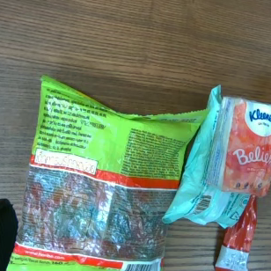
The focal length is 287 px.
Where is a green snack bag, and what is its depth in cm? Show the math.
Position in the image: (98, 192)
Opposite edges: (28, 173), (172, 199)
Apparent size = sqrt((172 - 28)**2 + (199 - 173)**2) = 146 px
Physical size ~ 12.1 cm
Depth = focal length * physical size / apparent size = 287 * 12.1 / 146 = 23.8 cm
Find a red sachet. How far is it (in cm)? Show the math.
Position in the image: (238, 243)
Opposite edges: (226, 231), (252, 237)
Apparent size = sqrt((252 - 226)**2 + (237 - 231)**2) = 27 px
Physical size ~ 2.7 cm
Depth = focal length * physical size / apparent size = 287 * 2.7 / 27 = 28.7 cm
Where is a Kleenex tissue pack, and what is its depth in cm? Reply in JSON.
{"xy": [252, 148], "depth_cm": 21.8}
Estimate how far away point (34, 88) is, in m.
0.240
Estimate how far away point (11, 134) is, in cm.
23.7
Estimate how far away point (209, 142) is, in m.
0.235
